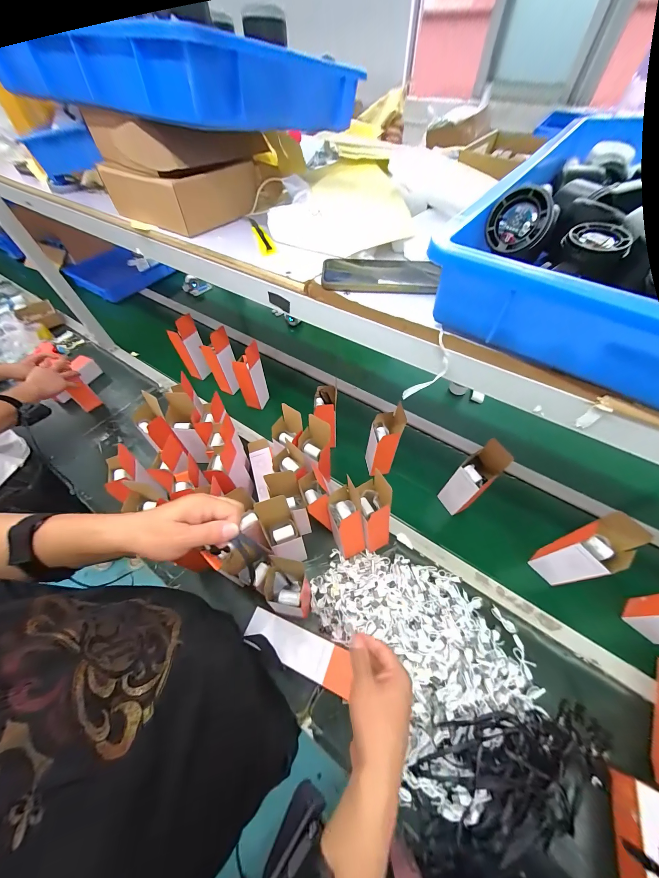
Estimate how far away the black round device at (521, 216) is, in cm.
28.4
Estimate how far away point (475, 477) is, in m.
0.640
